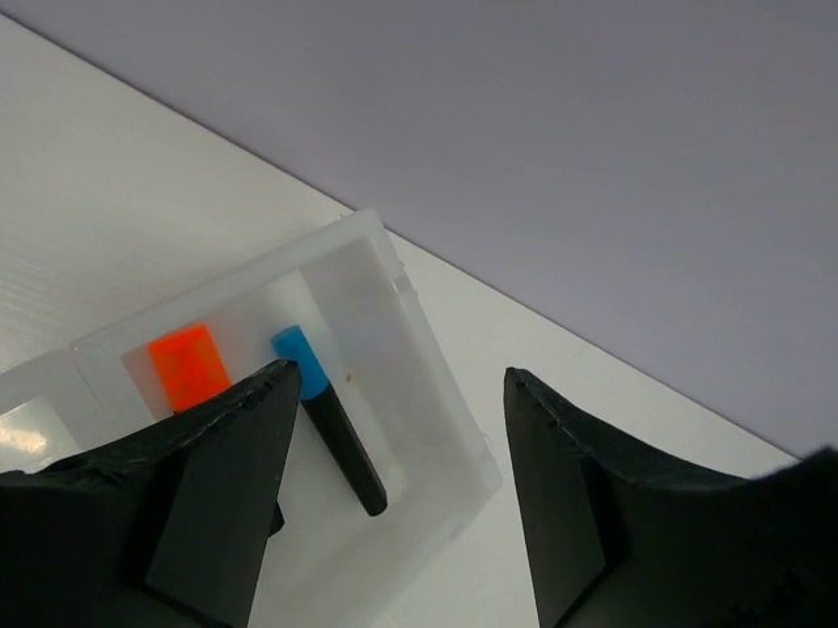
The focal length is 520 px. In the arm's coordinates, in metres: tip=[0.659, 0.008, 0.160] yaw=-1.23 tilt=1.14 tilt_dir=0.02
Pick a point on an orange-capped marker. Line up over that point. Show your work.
Orange-capped marker: pixel (190, 369)
Going straight down, the gripper lands at: (258, 385)
Error right in the image ≈ -0.036 m
Error up in the image ≈ 0.005 m
Image right, in the arm's axes = (cos(yaw), sin(yaw)) = (cos(-1.23), sin(-1.23)) = (0.334, -0.942)
Image up, in the arm's axes = (-sin(yaw), cos(yaw)) = (0.942, 0.334)
Move = error right · image right + error up · image up = -0.036 · (0.334, -0.942) + 0.005 · (0.942, 0.334) = (-0.007, 0.036) m
Goal = tip + move = (0.659, 0.008) + (-0.007, 0.036) = (0.652, 0.044) m
Length of the move = √((-0.007)² + 0.036²) = 0.037 m
Lined up already (within 0.02 m)? 0.037 ≥ 0.02, so no
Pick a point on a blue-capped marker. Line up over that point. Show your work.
Blue-capped marker: pixel (318, 398)
Going straight down, the gripper lands at: (258, 385)
Error right in the image ≈ 0.022 m
Error up in the image ≈ -0.006 m
Image right, in the arm's axes = (cos(yaw), sin(yaw)) = (cos(-1.23), sin(-1.23)) = (0.334, -0.942)
Image up, in the arm's axes = (-sin(yaw), cos(yaw)) = (0.942, 0.334)
Move = error right · image right + error up · image up = 0.022 · (0.334, -0.942) + (-0.006) · (0.942, 0.334) = (0.002, -0.023) m
Goal = tip + move = (0.659, 0.008) + (0.002, -0.023) = (0.661, -0.015) m
Length of the move = √(0.002² + (-0.023)²) = 0.023 m
Lined up already (within 0.02 m)? 0.023 ≥ 0.02, so no
